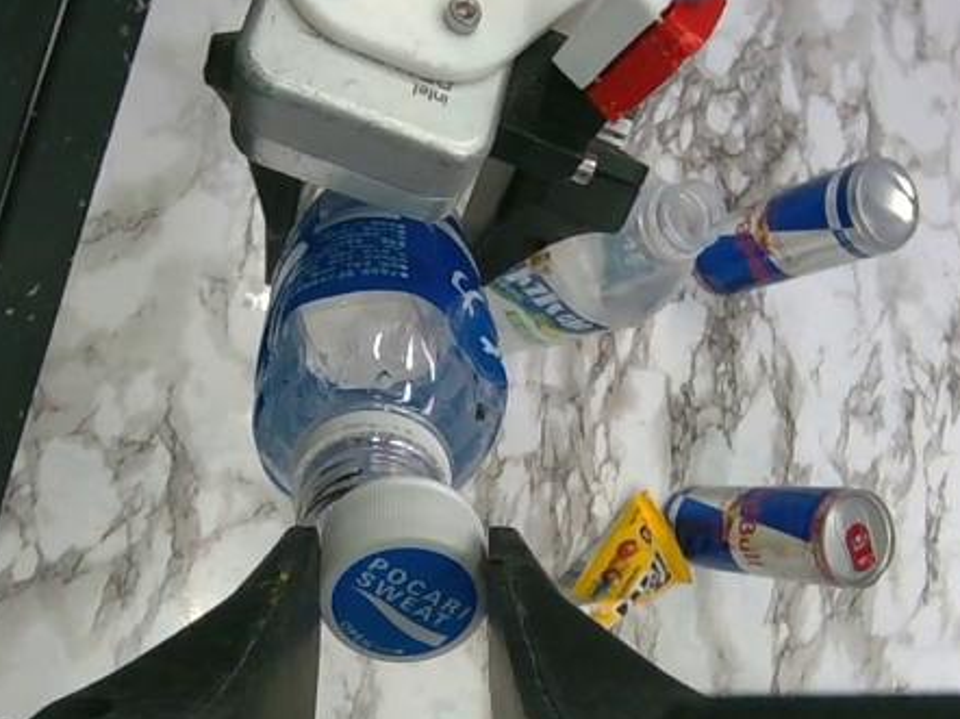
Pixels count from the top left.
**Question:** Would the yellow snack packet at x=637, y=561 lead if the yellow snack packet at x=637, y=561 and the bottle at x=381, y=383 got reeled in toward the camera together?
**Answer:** no

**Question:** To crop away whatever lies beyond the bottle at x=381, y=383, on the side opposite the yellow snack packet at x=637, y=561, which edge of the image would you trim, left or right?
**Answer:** left

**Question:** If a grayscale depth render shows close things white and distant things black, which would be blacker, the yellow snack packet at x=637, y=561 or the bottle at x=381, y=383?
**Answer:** the yellow snack packet

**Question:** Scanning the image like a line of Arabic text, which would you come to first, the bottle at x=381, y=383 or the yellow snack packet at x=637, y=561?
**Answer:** the yellow snack packet

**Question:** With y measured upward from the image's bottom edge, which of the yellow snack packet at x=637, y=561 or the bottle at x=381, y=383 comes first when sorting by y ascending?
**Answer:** the yellow snack packet

